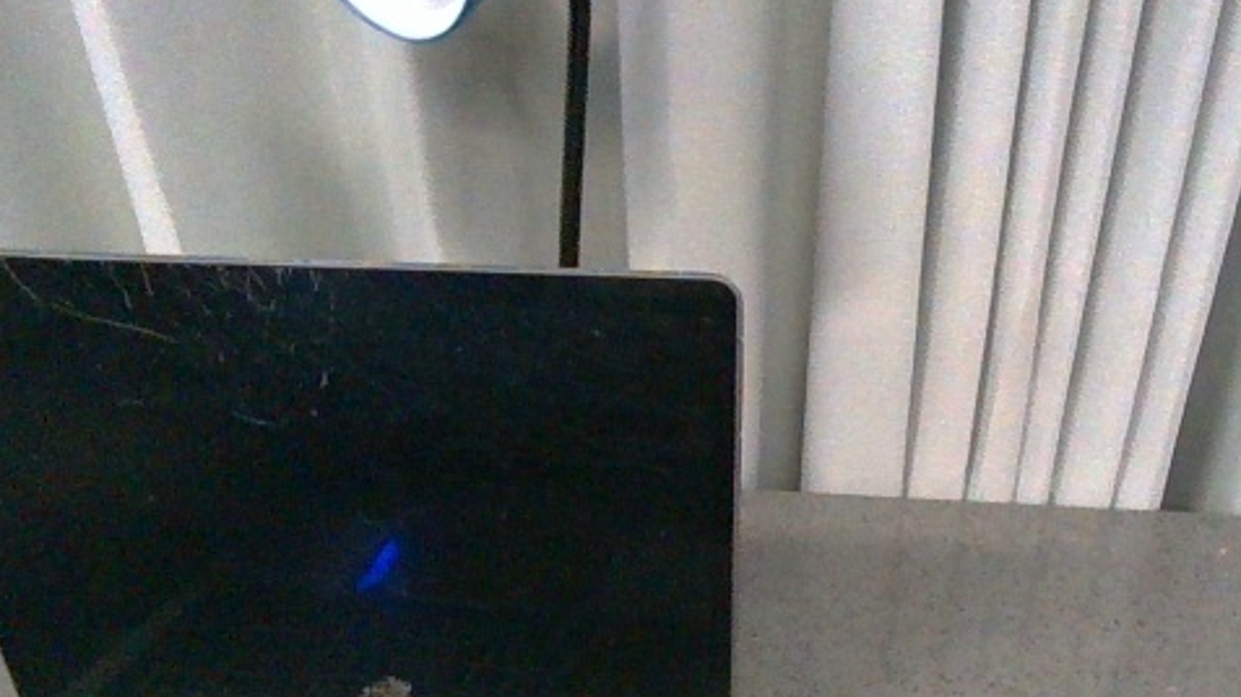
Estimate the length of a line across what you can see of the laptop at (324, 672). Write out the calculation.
Real size: about 29.9 cm
Edge pixels: (10, 666), (730, 682)
Apparent size = sqrt((730 - 10)^2 + (682 - 666)^2) = 720 px
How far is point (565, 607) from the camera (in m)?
0.39
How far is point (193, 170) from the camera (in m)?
0.55
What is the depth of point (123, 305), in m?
0.33
